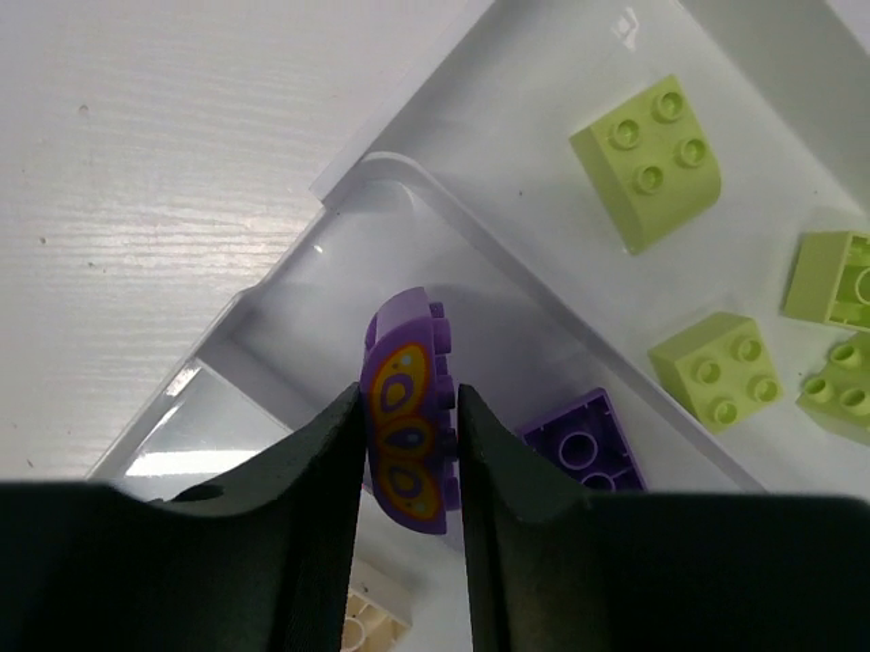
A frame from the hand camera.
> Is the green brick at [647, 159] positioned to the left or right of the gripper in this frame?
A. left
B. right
B.
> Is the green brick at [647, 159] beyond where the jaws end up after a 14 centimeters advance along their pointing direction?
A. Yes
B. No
B.
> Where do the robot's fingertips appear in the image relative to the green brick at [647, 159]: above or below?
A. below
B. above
A.
